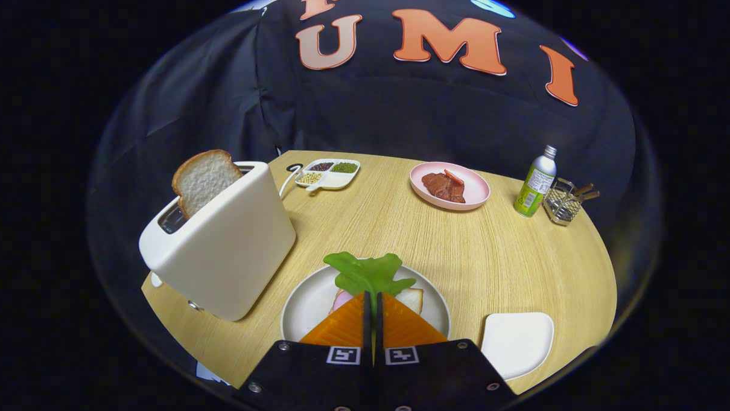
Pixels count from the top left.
Camera-to-spot at pixel (528,226) range? Answer in mm. No need to be exact. Answer: approx. 341 mm
How far away does the spot at pixel (445,184) sit from the point where this was shot? Answer in mm. No need to be exact. Answer: approx. 426 mm
How far does the camera sit from the spot at pixel (243,229)? Answer in mm. No need to be exact. Answer: approx. 203 mm
How far back from the lens is the spot at pixel (467,212)? Answer in mm. No need to be exact. Answer: approx. 396 mm
What's the spatial distance between the spot at pixel (332,324) and the spot at pixel (414,146)? Answer in mm. No need to be exact. Answer: approx. 730 mm
